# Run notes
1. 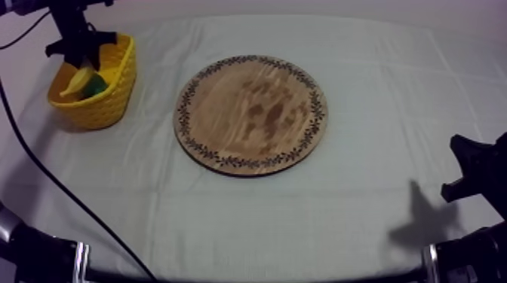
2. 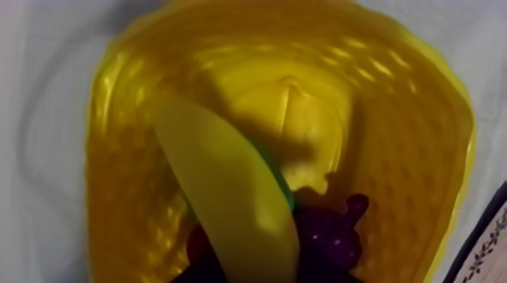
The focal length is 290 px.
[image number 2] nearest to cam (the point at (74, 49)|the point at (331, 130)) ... point at (331, 130)
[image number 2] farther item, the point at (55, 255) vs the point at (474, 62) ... point at (55, 255)
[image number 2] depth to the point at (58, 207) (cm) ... 28
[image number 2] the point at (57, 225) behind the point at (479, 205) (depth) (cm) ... 7
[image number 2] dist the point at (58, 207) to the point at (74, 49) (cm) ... 18
